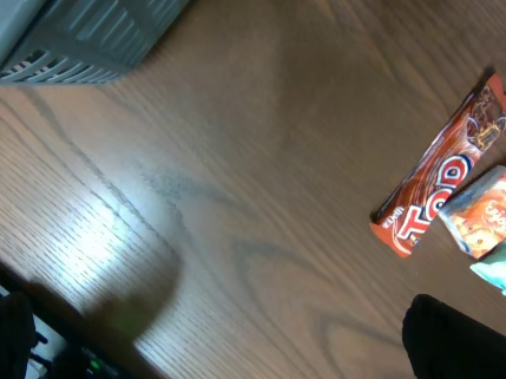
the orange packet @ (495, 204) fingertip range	34.2 cm
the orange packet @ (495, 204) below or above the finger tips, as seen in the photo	above
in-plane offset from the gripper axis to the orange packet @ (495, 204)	right: 24.5 cm, down: 9.4 cm
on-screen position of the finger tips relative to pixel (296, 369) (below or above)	above
